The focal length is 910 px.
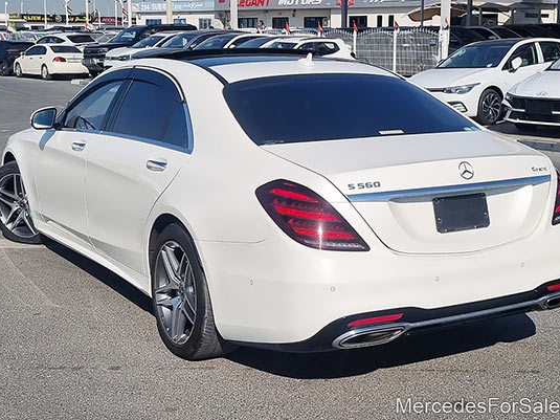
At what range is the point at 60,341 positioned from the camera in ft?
17.4

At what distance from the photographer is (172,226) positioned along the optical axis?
4.90 m

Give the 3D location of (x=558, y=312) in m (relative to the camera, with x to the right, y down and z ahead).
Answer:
(1.77, 0.65, 5.77)

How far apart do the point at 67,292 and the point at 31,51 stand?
3064 centimetres

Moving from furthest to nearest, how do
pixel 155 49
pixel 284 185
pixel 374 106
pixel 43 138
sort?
1. pixel 155 49
2. pixel 43 138
3. pixel 374 106
4. pixel 284 185

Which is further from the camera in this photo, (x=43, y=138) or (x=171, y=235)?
(x=43, y=138)

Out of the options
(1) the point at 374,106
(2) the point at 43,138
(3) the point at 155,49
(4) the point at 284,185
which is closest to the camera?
(4) the point at 284,185

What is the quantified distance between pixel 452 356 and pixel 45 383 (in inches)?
85.8

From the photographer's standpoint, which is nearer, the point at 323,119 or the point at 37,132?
the point at 323,119

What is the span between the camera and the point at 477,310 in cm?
440

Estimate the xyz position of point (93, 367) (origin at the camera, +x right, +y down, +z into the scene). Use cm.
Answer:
(-100, 84, 490)

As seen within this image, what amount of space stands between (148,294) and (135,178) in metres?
0.69

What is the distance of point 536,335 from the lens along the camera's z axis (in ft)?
17.5

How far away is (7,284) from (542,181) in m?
3.84

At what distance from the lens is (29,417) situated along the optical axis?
4258 millimetres

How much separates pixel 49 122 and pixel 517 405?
4106mm

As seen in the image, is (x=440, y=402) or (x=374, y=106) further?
(x=374, y=106)

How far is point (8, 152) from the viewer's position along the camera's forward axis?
24.6 ft

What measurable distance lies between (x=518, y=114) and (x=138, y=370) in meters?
11.5

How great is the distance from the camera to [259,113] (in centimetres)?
498

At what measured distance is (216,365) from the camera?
4.92m

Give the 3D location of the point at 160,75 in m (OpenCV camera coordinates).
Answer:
(-0.74, -0.83, 5.62)

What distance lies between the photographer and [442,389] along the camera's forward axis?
4534mm
